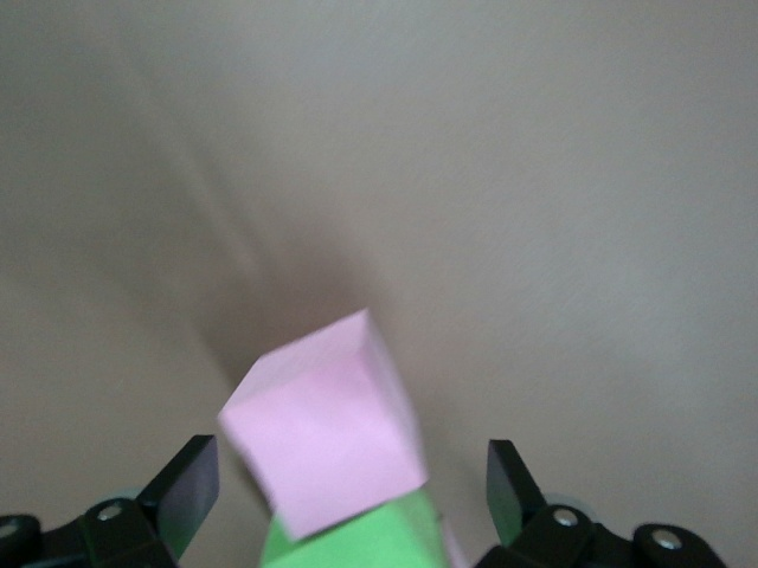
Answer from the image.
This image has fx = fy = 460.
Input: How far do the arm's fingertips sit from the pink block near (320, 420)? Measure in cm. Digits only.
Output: 2.0
